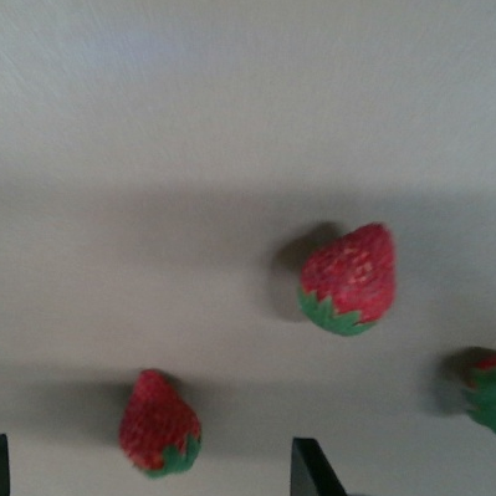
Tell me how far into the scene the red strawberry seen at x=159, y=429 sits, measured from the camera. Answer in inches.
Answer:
7.0 in.
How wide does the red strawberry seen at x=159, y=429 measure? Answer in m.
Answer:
0.035 m.
